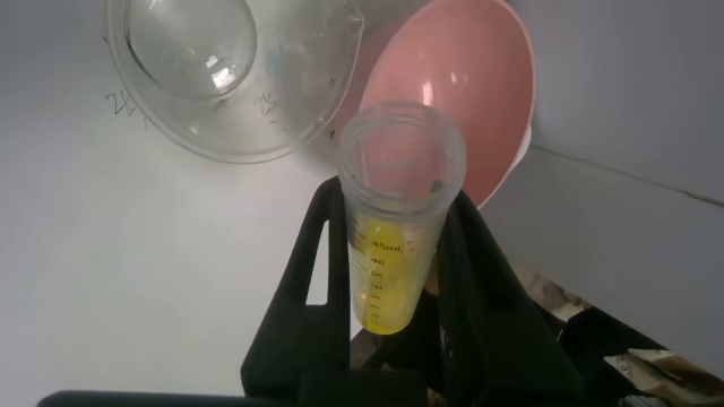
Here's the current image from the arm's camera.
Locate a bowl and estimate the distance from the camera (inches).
(454, 92), 11.2 inches

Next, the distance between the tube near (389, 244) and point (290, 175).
About 6.8 inches.

